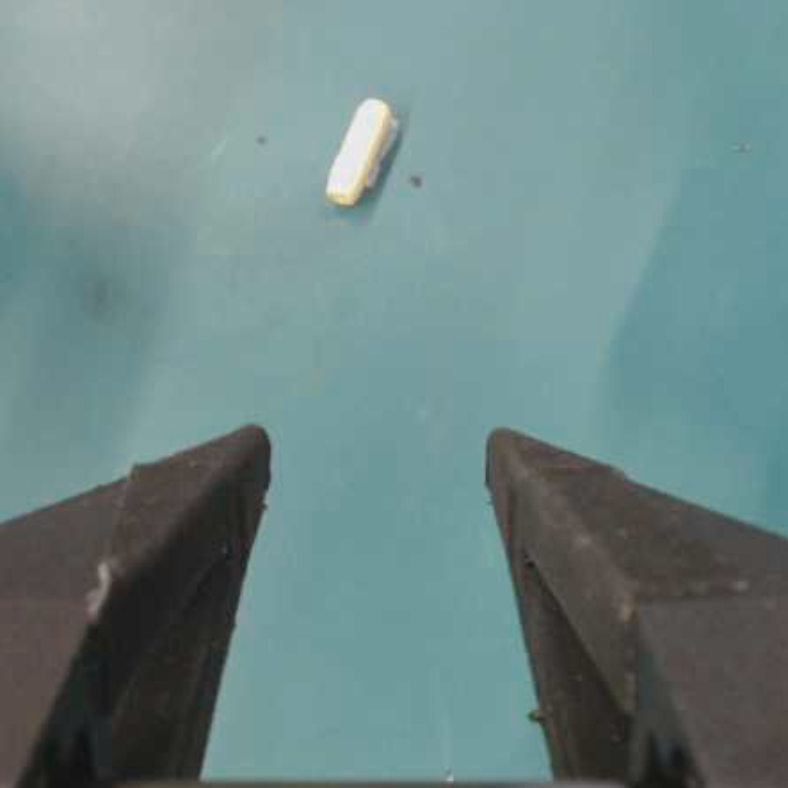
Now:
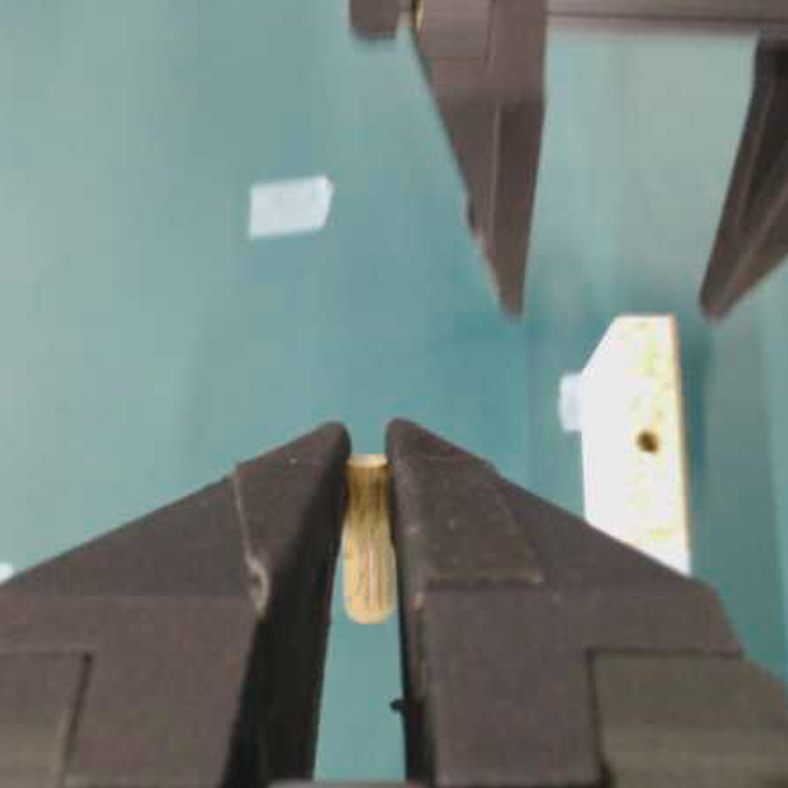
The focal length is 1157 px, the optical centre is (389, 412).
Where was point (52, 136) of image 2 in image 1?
out of view
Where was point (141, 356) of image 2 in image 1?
out of view
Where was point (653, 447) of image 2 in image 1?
out of view
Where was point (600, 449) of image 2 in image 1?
out of view
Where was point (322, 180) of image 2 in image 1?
out of view
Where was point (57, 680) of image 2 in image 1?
on the gripper
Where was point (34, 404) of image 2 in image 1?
out of view
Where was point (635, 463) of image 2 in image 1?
out of view
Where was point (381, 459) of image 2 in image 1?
moved
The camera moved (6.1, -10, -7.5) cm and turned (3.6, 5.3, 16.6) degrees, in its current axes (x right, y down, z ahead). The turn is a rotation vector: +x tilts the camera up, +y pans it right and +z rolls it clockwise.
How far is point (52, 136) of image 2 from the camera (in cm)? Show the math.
In image 1: out of view, so can't triangulate
Depth ~ 38.4 cm
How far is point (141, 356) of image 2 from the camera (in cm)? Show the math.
In image 1: out of view, so can't triangulate
Depth ~ 36.2 cm
